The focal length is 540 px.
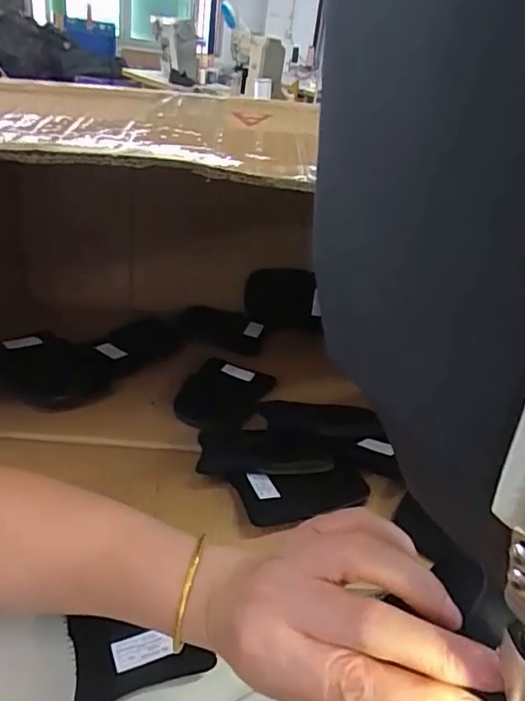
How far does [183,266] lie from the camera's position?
2.795ft

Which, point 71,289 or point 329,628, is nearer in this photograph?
point 329,628

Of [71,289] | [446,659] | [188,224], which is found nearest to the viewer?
[446,659]

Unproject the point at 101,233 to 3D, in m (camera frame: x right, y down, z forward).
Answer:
(-0.237, -0.172, 0.792)

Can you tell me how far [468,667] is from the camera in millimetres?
189

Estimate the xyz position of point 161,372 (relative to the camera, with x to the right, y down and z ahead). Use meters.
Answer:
(-0.123, 0.027, 0.657)

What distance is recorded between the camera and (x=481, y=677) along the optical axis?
188 millimetres

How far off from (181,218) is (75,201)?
0.145m

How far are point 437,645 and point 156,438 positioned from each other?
410 millimetres

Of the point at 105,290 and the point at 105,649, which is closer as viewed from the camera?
the point at 105,649

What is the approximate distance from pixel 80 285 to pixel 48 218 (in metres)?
0.139

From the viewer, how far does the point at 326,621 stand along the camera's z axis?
20.5 cm

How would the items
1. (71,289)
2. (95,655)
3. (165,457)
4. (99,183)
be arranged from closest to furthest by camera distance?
1. (95,655)
2. (165,457)
3. (99,183)
4. (71,289)

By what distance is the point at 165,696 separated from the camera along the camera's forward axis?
359 millimetres

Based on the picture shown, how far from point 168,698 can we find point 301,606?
0.208 meters

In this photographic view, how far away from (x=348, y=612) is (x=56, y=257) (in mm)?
773

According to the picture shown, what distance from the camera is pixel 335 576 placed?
215 mm

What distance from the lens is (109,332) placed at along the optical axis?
2.352 feet

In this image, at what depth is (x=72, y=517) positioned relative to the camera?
32.3cm

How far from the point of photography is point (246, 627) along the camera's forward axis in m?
0.222

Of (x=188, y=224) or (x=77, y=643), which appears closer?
(x=77, y=643)

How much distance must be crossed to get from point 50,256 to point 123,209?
178 mm

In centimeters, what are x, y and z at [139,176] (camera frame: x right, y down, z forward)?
(-15.2, -21.4, 66.3)
